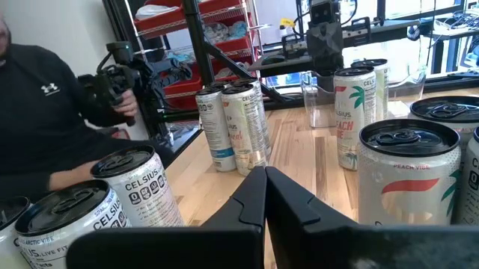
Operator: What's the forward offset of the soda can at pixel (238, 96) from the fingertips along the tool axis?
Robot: 27.7 centimetres
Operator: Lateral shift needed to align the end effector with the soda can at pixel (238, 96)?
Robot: 2.0 centimetres left
